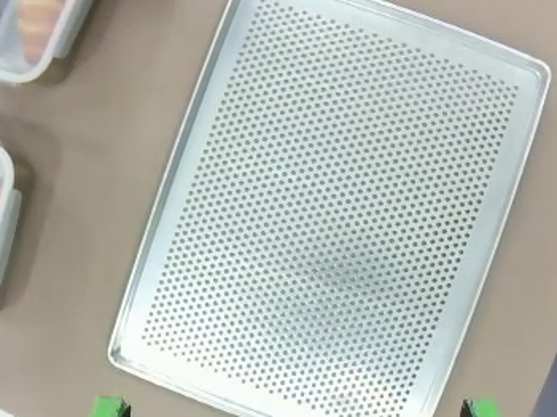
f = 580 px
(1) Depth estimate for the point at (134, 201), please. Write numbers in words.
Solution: fifty-four centimetres
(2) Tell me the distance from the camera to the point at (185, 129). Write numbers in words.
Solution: fifty-three centimetres
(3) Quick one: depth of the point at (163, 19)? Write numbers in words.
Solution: fifty-four centimetres
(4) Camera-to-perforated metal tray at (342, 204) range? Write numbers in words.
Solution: fifty-two centimetres
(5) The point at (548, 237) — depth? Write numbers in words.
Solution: fifty centimetres
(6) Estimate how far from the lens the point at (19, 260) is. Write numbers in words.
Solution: fifty-five centimetres
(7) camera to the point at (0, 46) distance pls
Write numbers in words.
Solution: fifty-six centimetres
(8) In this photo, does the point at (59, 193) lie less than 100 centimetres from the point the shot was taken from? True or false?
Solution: true
